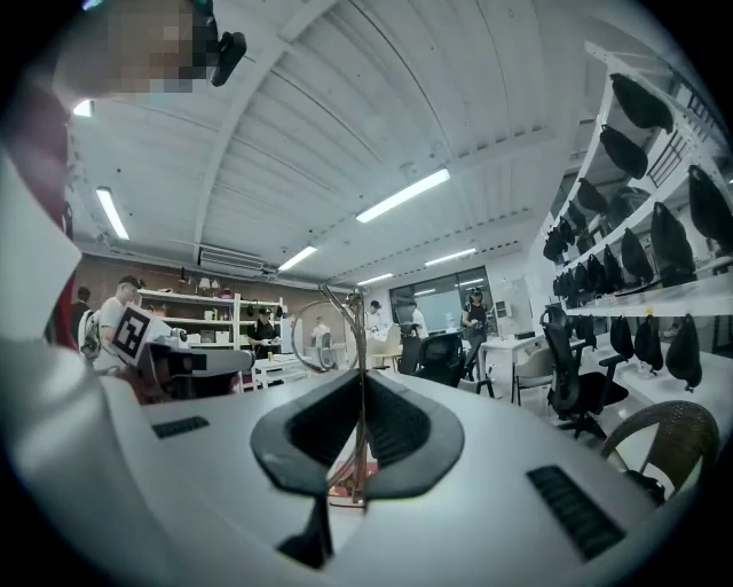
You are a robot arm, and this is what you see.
From this vantage point, how far off is pixel (273,149)?
1.3 meters

Less than 1 meter from the camera: is that where pixel (441,355) is?
yep

Depth estimate for pixel (417,182), please.
1.6 meters

Which is the closer of the two, pixel (288,323) or pixel (206,317)?
pixel (206,317)

Looking at this photo, would you say pixel (404,126) is nearer to the camera than pixel (245,330)?
yep

Could you work out the distance between pixel (206,317) and pixel (441,355)?
3.9 meters

